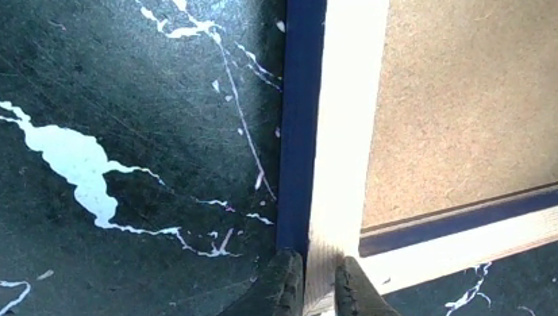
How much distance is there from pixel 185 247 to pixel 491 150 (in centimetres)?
9.1

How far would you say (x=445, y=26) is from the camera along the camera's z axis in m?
0.140

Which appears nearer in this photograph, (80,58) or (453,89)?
(80,58)

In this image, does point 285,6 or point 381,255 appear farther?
point 381,255

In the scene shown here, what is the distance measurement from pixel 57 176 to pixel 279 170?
52 mm

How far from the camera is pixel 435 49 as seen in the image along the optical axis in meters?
0.142

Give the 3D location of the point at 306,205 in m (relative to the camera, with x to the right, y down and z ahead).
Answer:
(0.007, 0.012, 0.139)

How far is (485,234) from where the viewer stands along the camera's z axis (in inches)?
6.76

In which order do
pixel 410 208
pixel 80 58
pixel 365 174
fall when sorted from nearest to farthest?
pixel 80 58 → pixel 365 174 → pixel 410 208

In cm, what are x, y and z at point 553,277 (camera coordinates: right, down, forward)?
(11.5, 5.0, 23.4)

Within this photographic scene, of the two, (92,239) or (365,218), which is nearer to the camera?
(92,239)

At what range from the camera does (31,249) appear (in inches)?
5.14

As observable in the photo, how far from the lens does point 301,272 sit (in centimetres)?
13.9

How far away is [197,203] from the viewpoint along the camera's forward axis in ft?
0.473

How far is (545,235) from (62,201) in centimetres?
14.7

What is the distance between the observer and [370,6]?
121 mm

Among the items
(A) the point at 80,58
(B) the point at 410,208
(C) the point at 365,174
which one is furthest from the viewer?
(B) the point at 410,208

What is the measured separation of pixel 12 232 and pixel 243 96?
0.190ft

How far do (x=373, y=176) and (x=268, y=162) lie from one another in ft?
0.092

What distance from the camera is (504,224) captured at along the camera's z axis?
0.570 feet

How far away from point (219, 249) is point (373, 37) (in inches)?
2.63

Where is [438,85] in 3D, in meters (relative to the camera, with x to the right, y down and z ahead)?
(0.041, -0.018, 0.148)

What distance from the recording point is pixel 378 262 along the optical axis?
0.157 m
